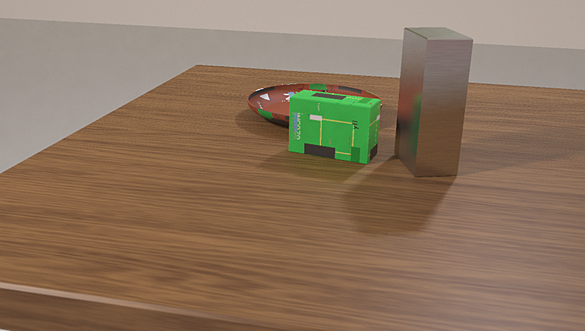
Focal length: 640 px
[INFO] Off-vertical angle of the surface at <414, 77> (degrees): 0
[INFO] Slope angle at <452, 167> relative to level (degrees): 90
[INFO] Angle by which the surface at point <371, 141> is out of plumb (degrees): 0
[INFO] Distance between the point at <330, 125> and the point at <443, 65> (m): 0.10
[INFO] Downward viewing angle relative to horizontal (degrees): 21
